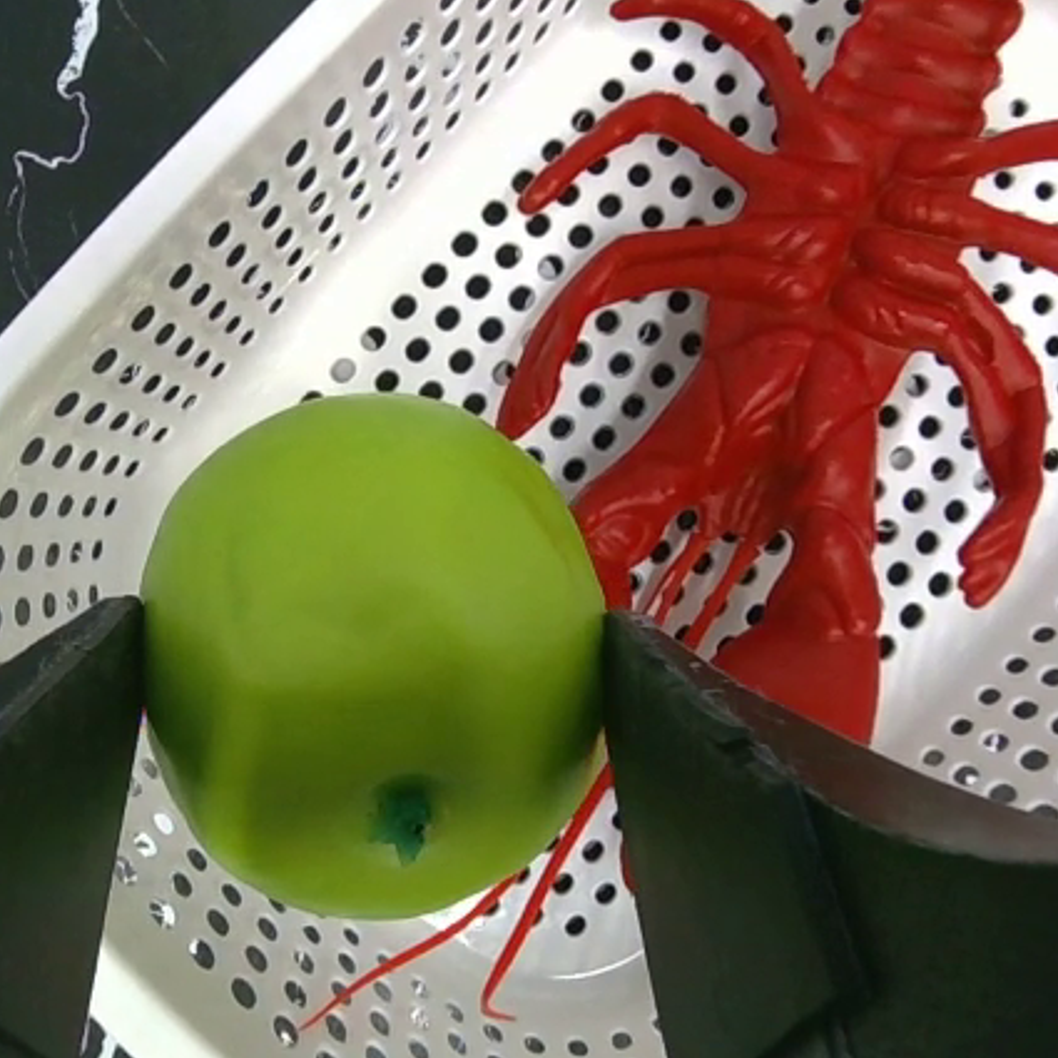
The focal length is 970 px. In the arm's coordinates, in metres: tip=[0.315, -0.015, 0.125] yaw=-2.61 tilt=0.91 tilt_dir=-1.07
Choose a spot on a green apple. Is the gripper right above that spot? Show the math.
Green apple: at (374, 650)
Where the gripper would land: (377, 640)
Gap right in the picture ≈ -0.001 m
Gap up in the picture ≈ 0.001 m
Picture right, in the arm's axes = (cos(yaw), sin(yaw)) = (cos(-2.61), sin(-2.61)) = (-0.862, -0.507)
Picture up, in the arm's axes = (-sin(yaw), cos(yaw)) = (0.507, -0.862)
Move = gap right × picture right + gap up × picture up = -0.001 × (-0.862, -0.507) + 0.001 × (0.507, -0.862) = (0.001, 0.000) m
Goal = tip + move = (0.315, -0.015) + (0.001, 0.000) = (0.316, -0.015) m
Distance to move = √(0.001² + 0.000²) = 0.001 m
Lined up (within 0.02 m)? 0.001 < 0.02, so yes
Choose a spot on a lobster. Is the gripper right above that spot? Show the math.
Lobster: at (835, 282)
Where the gripper would land: (377, 640)
Gap right in the picture ≈ 0.109 m
Gap up in the picture ≈ 0.079 m
Picture right, in the arm's axes = (cos(yaw), sin(yaw)) = (cos(-2.61), sin(-2.61)) = (-0.862, -0.507)
Picture up, in the arm's axes = (-sin(yaw), cos(yaw)) = (0.507, -0.862)
Move = gap right × picture right + gap up × picture up = 0.109 × (-0.862, -0.507) + 0.079 × (0.507, -0.862) = (-0.054, -0.123) m
Goal = tip + move = (0.315, -0.015) + (-0.054, -0.123) = (0.261, -0.138) m
Distance to move = √((-0.054)² + (-0.123)²) = 0.134 m
Lined up (within 0.02 m)? 0.134 ≥ 0.02, so no
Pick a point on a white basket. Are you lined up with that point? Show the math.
White basket: at (337, 207)
Where the gripper would land: (377, 640)
Gap right in the picture ≈ -0.007 m
Gap up in the picture ≈ 0.096 m
Picture right, in the arm's axes = (cos(yaw), sin(yaw)) = (cos(-2.61), sin(-2.61)) = (-0.862, -0.507)
Picture up, in the arm's axes = (-sin(yaw), cos(yaw)) = (0.507, -0.862)
Move = gap right × picture right + gap up × picture up = -0.007 × (-0.862, -0.507) + 0.096 × (0.507, -0.862) = (0.055, -0.079) m
Goal = tip + move = (0.315, -0.015) + (0.055, -0.079) = (0.370, -0.094) m
Distance to move = √(0.055² + (-0.079)²) = 0.096 m
Lined up (within 0.02 m)? 0.096 ≥ 0.02, so no
